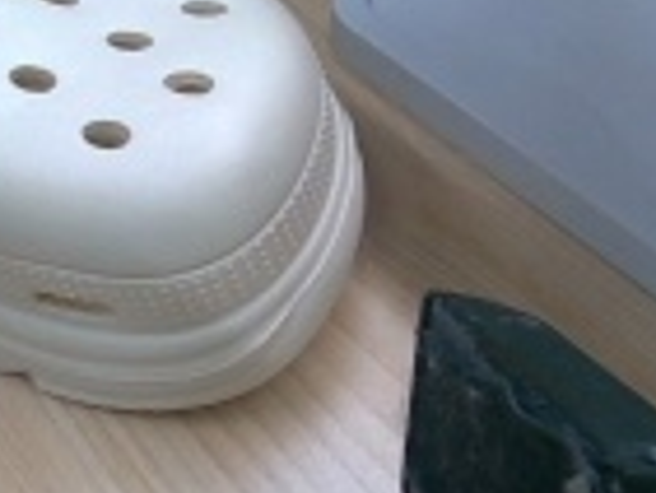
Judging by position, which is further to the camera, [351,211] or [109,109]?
[351,211]

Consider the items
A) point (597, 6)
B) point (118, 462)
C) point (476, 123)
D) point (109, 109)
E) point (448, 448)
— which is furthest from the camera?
point (597, 6)

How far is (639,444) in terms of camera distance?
7.8 centimetres

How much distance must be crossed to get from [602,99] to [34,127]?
0.487 ft

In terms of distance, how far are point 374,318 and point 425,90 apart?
0.069 m

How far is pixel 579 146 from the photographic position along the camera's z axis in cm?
26.2

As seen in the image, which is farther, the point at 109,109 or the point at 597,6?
the point at 597,6

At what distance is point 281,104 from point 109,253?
4.2 centimetres

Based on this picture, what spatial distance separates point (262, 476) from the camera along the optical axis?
21.2 cm

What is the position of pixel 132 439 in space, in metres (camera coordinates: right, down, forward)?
(-0.042, 0.042, 0.215)

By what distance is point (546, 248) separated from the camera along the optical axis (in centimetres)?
25.3

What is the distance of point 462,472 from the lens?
9.5 centimetres

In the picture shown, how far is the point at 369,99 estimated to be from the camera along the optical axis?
0.283m

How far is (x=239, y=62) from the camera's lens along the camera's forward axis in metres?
0.196

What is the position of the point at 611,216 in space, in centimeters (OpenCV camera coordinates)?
(6.2, -0.6, 24.8)

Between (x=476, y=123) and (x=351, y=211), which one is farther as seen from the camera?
(x=476, y=123)

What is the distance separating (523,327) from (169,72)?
114 mm

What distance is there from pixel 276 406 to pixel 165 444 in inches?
1.01

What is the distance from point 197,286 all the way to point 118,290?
1.5 cm

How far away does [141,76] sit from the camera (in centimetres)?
19.3

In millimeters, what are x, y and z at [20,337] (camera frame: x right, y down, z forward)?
(-66, 19, 211)

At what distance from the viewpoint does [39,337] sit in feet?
0.685

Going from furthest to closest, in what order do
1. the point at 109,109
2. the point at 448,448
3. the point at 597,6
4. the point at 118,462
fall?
the point at 597,6, the point at 118,462, the point at 109,109, the point at 448,448
